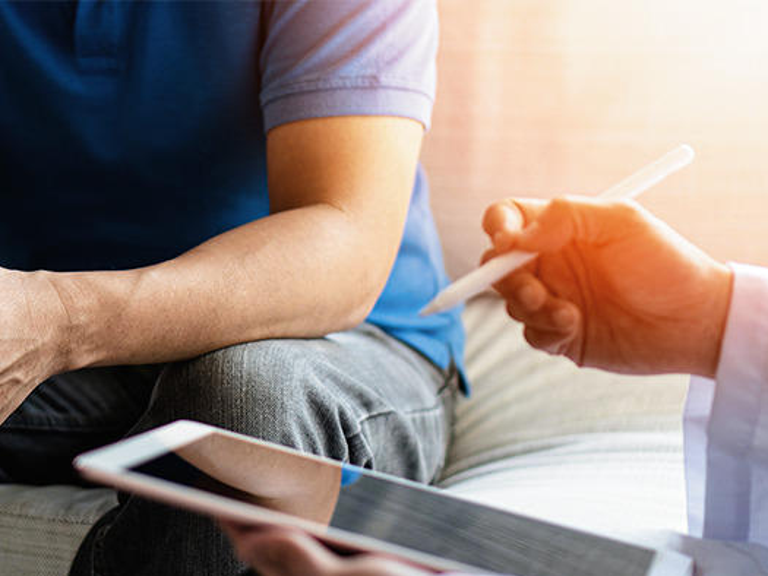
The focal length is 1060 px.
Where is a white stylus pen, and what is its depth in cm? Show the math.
Location: (521, 259)
Edges: (422, 315), (694, 151)
Size in the image = √((694 - 422)² + (315 - 151)²) = 318 px
True size ≈ 16.0 cm
Distance = focal length · true size / size in the image = 1060 · 16.0 / 318 = 53.3 cm
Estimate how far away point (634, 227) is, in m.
0.519
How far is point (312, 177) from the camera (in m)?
0.631
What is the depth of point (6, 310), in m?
0.535
